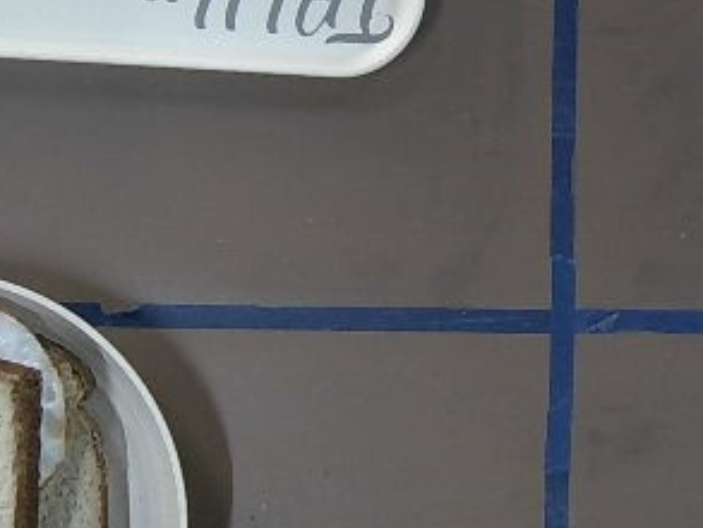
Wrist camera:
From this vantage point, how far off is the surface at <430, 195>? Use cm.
Roughly 46.0 centimeters
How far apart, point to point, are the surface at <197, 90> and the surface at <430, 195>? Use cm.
Roughly 10.4 centimeters
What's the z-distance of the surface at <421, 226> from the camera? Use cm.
Roughly 46.0 centimeters
